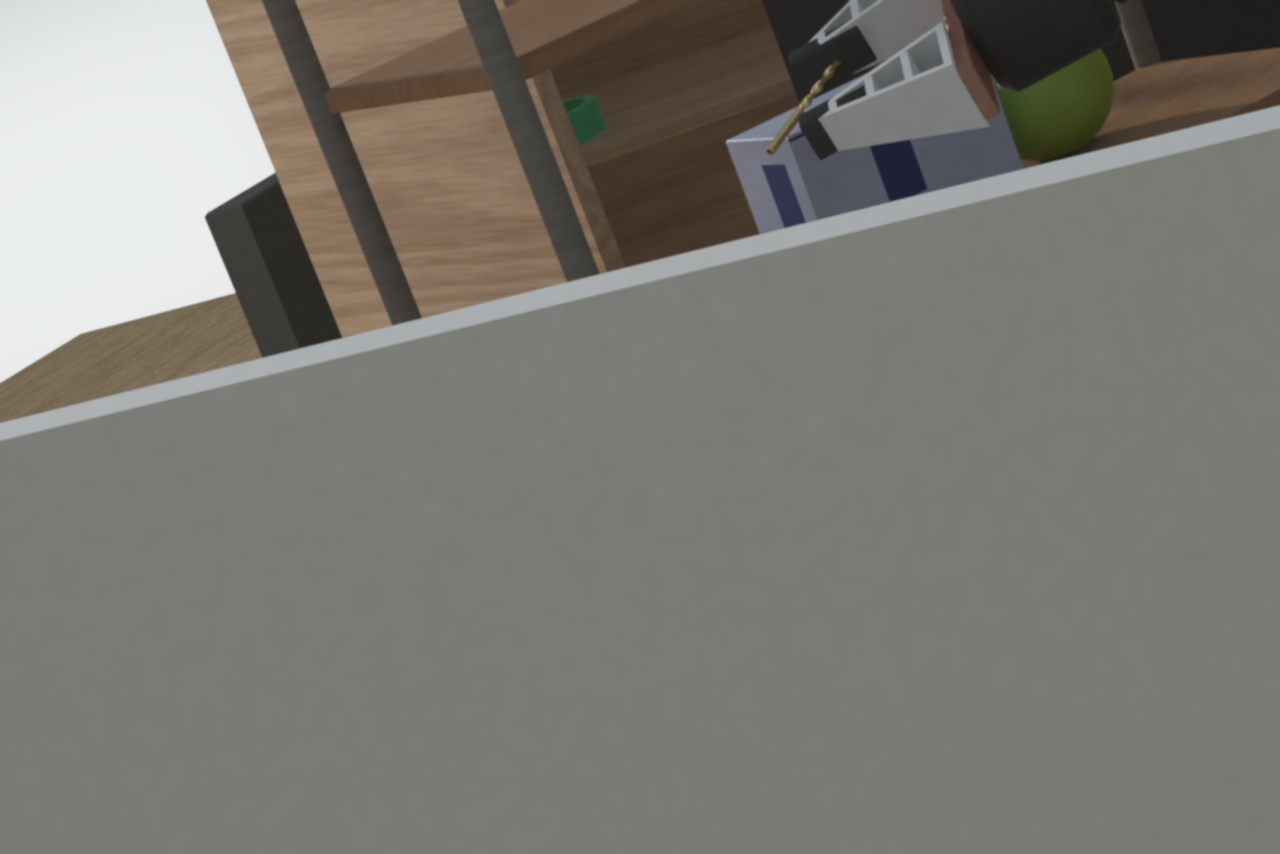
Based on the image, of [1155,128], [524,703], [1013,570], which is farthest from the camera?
[1155,128]

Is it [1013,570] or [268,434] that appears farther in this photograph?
[268,434]

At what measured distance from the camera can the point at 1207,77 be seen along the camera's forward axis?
5.936 feet

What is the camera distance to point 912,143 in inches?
66.40

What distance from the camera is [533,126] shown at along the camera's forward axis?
1.482 meters

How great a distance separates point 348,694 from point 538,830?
0.060 metres

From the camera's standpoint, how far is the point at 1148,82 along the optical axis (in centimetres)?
185.4

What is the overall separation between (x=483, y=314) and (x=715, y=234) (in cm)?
197.5

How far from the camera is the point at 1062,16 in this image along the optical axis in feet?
3.849

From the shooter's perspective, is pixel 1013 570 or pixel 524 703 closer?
pixel 1013 570

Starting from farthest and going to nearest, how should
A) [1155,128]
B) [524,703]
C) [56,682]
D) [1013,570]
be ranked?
[1155,128]
[56,682]
[524,703]
[1013,570]

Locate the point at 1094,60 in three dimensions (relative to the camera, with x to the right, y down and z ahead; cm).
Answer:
(22.9, -18.5, 173.0)

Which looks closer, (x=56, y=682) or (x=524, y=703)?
(x=524, y=703)

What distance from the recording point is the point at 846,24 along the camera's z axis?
124.1cm

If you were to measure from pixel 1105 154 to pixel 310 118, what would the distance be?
3.087 feet

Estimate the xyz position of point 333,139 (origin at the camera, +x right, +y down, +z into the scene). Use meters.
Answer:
(-0.146, -0.137, 1.630)

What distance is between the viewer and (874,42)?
1.243 metres

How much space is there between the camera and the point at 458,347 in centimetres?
81.1

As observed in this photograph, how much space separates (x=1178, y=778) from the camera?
764 millimetres

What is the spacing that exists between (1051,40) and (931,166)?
51.4cm

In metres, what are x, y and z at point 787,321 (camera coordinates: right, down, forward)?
(0.033, -0.024, 0.766)

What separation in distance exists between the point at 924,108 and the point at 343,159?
51.8 cm

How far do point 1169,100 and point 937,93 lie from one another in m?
0.649
